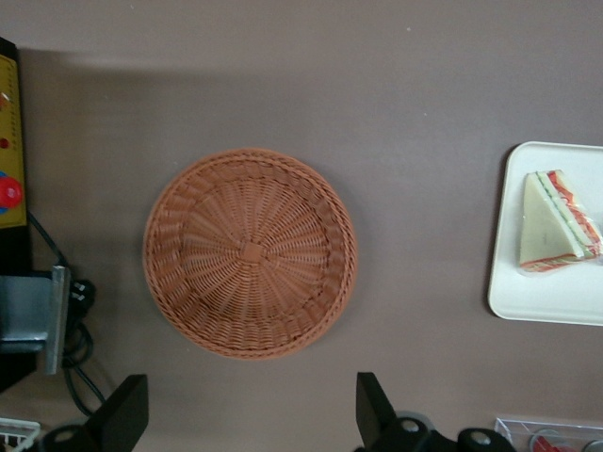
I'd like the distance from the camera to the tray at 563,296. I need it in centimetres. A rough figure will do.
56 cm
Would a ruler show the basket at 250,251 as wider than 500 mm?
No
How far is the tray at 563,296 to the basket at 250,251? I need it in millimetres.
483 mm
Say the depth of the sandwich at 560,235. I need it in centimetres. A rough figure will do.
47 cm
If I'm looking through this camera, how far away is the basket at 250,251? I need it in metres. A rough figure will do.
0.54 m
